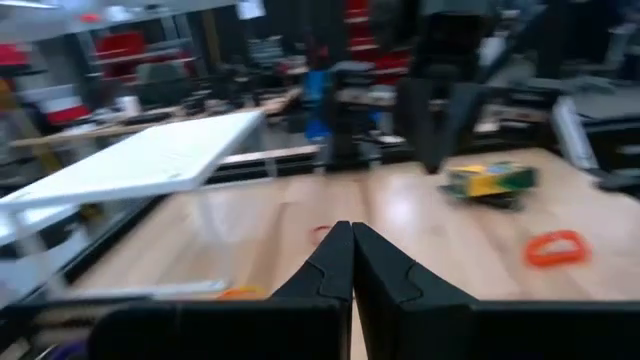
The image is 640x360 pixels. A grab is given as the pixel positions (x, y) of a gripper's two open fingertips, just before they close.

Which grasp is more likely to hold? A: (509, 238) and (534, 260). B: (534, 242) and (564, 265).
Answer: B

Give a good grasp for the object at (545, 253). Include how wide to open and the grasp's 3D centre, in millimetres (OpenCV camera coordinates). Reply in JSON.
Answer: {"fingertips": [[530, 237], [591, 269]], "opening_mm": 63, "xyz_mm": [243, 72, 330]}

